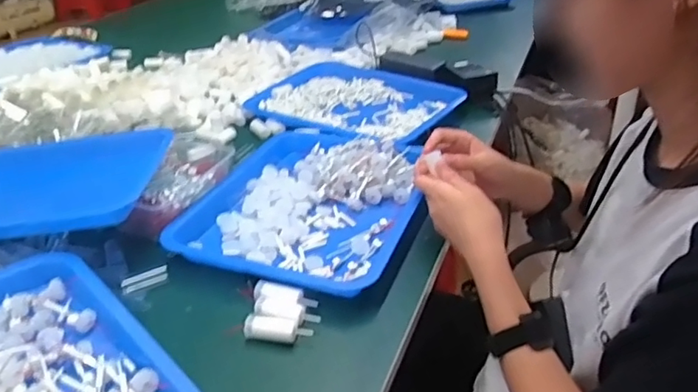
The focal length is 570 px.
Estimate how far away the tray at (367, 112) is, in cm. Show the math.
Edge pixels: (243, 105), (466, 94)
Real size ~ 39.8 cm
Size in pixels = sqrt((466 - 243)**2 + (105 - 94)**2) = 223 px
Distance = focal length * real size / size in pixels = 570 * 39.8 / 223 = 101.7 cm
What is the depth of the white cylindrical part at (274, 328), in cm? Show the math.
Edge pixels: (243, 326), (313, 334)
Real size ~ 6.7 cm
Size in pixels = sqrt((313 - 243)**2 + (334 - 326)**2) = 70 px
Distance = focal length * real size / size in pixels = 570 * 6.7 / 70 = 54.6 cm
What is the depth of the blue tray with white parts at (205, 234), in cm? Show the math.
Edge pixels: (173, 221), (384, 271)
Real size ~ 28.2 cm
Size in pixels = sqrt((384 - 173)**2 + (271 - 221)**2) = 217 px
Distance = focal length * real size / size in pixels = 570 * 28.2 / 217 = 74.1 cm
